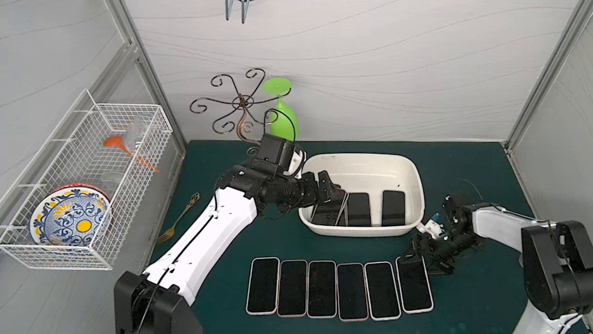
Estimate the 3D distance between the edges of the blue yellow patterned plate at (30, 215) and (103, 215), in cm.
10.4
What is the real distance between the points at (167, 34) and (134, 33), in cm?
8.5
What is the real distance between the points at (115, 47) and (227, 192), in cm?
63.8
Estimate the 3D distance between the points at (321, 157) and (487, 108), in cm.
58.8
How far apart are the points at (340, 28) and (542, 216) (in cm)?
85.4
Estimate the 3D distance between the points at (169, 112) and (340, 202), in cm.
63.1
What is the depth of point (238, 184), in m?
0.564
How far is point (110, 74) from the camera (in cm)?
84.5
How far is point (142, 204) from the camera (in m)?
0.700
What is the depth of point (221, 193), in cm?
54.9
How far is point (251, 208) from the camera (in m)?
0.550
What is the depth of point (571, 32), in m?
0.934
